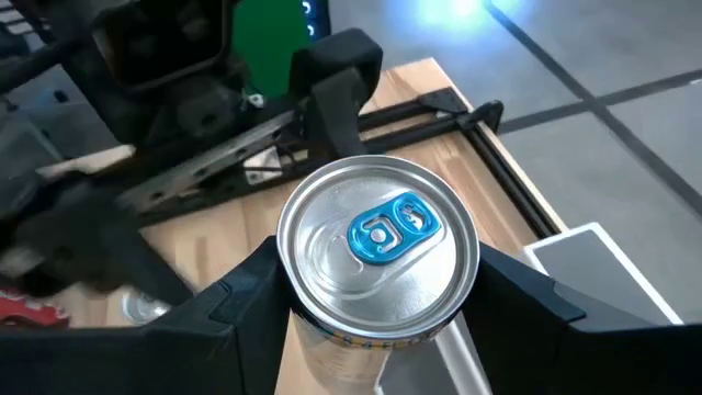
- What's the spatial distance between pixel x=56, y=211 and the blue-and-silver can near x=378, y=235 (cm)?
- 10.9 cm.
- Which sits further from the lens, pixel x=179, y=164 or the blue-and-silver can near x=378, y=235?
- Pixel x=179, y=164.
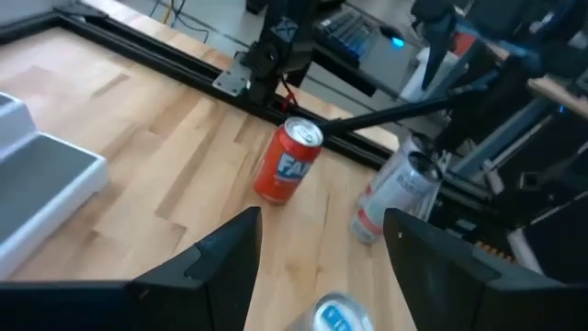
- What's the spatial distance between pixel x=256, y=48 and the blue can near x=334, y=313 (cm)?
- 43.2 cm.
- Which sits further from the lens, the blue can near x=334, y=313 or pixel x=415, y=296?
- The blue can near x=334, y=313.
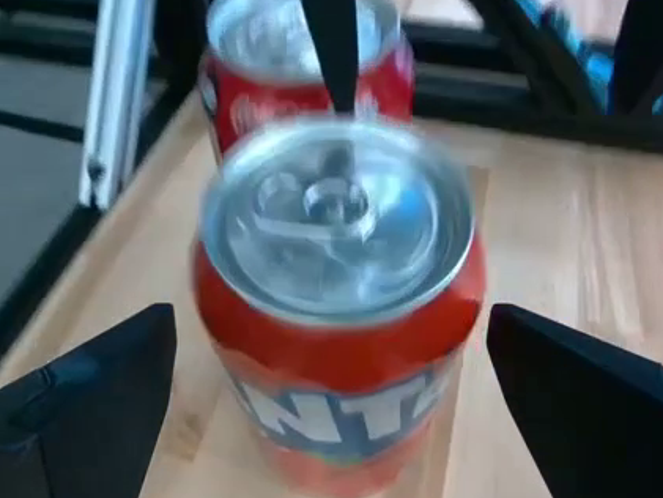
- What's the spatial distance between the orange Fanta can near x=339, y=279 and pixel x=273, y=131 (cm)?
- 3.9 cm.
- Which sits further from the lens, the orange Fanta can near x=339, y=279 or the red can near x=300, y=51?
- The red can.
